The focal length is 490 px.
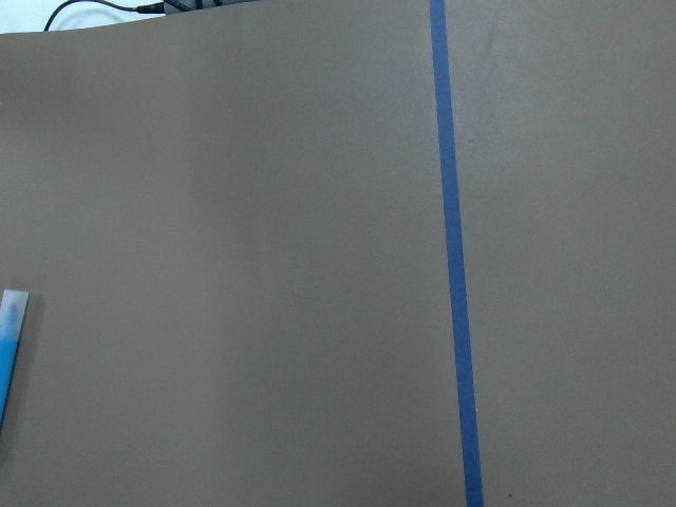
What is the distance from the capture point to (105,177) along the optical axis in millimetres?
360

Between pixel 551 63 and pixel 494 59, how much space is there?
0.120 ft

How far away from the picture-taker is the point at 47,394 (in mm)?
347

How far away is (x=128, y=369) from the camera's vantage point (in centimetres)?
34.0

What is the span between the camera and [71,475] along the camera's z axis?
337 millimetres

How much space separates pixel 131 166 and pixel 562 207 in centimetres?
30.0

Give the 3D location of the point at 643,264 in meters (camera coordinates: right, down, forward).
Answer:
(0.186, 0.008, 0.297)

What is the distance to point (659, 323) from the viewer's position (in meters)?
0.291

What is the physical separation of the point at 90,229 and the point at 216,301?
0.367 feet

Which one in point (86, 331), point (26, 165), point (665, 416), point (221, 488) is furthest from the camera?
point (26, 165)

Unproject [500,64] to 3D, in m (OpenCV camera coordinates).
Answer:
(0.108, -0.125, 0.325)

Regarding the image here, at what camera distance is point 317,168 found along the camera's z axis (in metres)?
0.336

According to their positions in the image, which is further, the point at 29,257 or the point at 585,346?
the point at 29,257

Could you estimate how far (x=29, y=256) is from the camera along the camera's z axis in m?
0.362

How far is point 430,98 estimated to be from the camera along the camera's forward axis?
0.329m

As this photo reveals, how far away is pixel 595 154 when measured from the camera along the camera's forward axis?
0.309m

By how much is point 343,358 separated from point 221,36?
249 millimetres

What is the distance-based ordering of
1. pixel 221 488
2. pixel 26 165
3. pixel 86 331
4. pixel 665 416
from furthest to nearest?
1. pixel 26 165
2. pixel 86 331
3. pixel 221 488
4. pixel 665 416

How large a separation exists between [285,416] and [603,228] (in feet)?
0.769

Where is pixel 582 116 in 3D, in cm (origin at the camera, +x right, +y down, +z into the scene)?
(15.7, -8.7, 31.3)

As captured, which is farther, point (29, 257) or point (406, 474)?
point (29, 257)

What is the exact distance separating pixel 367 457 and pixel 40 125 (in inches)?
13.46

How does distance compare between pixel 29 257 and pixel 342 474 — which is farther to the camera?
pixel 29 257
